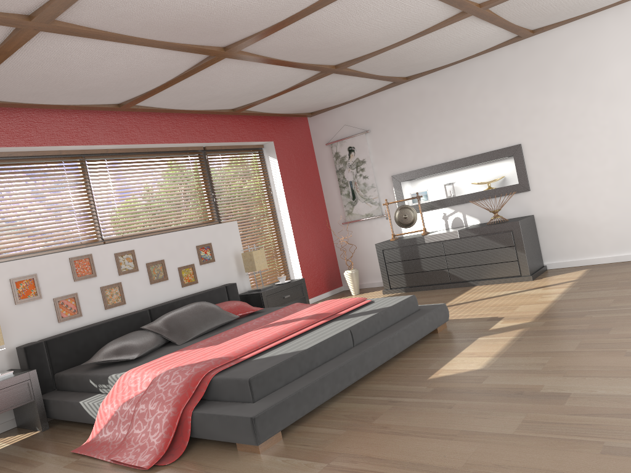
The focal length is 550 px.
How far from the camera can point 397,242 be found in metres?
6.26

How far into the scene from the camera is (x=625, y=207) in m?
5.31

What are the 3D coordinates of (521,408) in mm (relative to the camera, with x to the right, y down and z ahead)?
(931, 780, 2476)

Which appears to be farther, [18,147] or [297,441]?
[18,147]

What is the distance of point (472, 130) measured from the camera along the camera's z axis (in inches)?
241

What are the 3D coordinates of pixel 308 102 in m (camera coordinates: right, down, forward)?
(-0.08, -1.49, 6.07)

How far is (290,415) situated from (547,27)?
4.47m

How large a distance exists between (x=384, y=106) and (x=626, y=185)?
2821 mm

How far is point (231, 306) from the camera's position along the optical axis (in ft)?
16.1

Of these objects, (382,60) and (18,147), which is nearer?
(18,147)

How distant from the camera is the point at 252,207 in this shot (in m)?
6.65

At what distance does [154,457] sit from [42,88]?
2673mm

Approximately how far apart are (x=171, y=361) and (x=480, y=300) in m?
2.87

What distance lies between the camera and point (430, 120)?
252 inches

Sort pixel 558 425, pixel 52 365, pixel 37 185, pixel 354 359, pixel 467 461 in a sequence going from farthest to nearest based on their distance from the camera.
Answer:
pixel 37 185 > pixel 52 365 > pixel 354 359 > pixel 558 425 > pixel 467 461

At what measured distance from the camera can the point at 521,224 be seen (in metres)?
5.42

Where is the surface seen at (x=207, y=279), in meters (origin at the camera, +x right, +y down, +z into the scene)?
(-1.10, 0.44, 5.58)

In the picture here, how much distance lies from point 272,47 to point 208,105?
141 cm

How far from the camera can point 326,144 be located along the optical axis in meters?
7.29

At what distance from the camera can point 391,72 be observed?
18.5ft

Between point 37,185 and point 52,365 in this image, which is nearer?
point 52,365

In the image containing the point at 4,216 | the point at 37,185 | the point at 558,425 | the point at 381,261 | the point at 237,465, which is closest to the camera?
the point at 558,425

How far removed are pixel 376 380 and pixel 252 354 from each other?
2.51 feet
